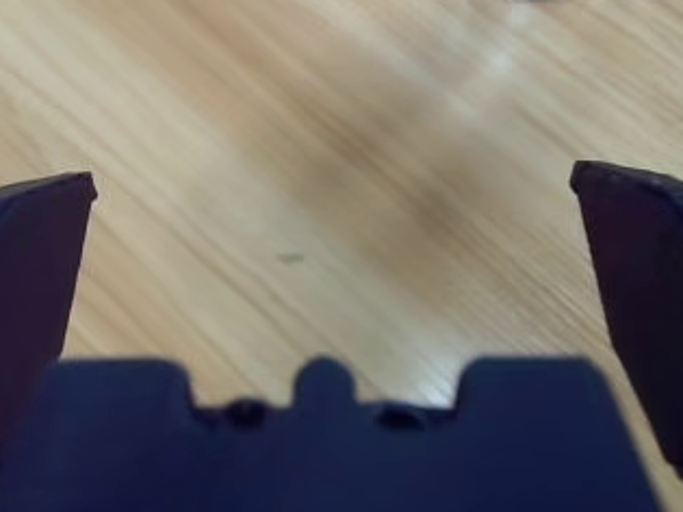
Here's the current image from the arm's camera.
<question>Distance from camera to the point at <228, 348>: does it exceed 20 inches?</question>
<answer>No.</answer>
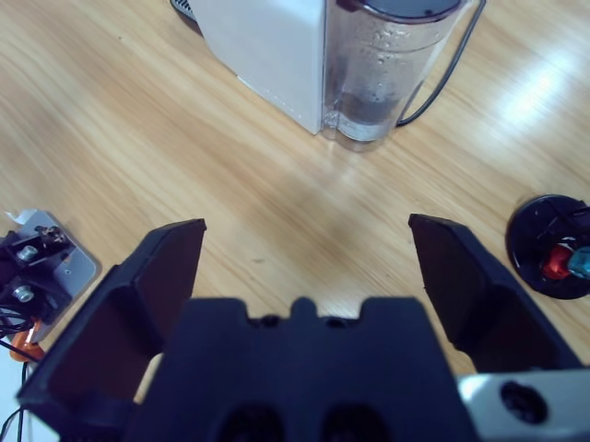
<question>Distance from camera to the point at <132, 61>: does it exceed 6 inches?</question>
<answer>Yes.</answer>
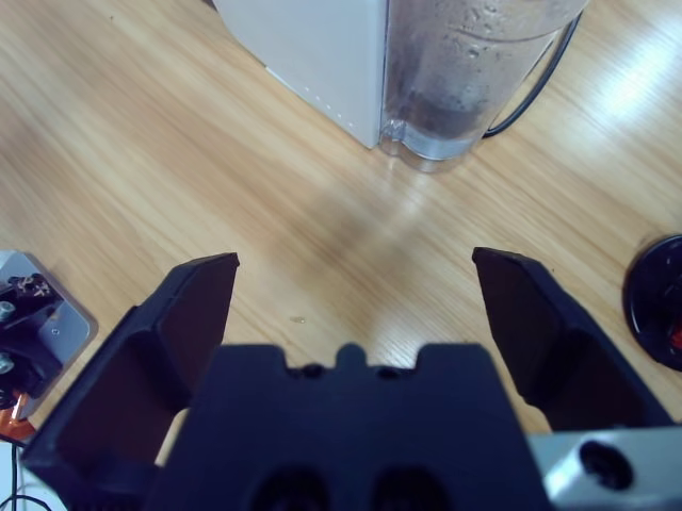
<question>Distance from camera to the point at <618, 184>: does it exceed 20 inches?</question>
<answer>No.</answer>
